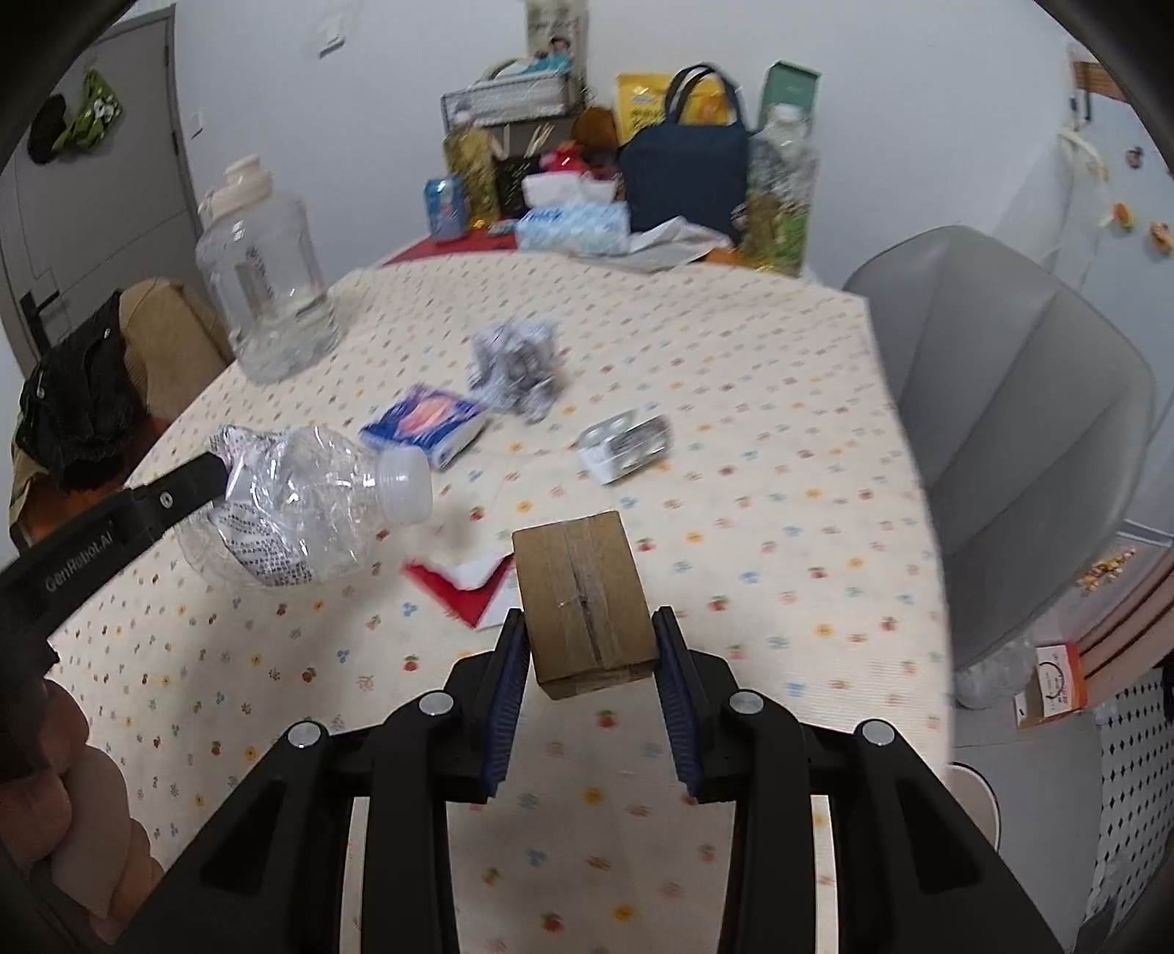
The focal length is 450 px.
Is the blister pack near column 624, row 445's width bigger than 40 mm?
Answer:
Yes
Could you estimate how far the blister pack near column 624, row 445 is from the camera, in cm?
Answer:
Looks like 23.0 cm.
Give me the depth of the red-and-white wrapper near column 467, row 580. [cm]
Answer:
Approximately 20.9 cm.
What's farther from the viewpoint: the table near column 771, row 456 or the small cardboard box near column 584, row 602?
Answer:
Farther: the table
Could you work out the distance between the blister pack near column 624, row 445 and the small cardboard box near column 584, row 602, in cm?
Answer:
Best guess: 13.0 cm.
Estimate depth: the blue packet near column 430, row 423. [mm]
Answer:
Maybe 259 mm.
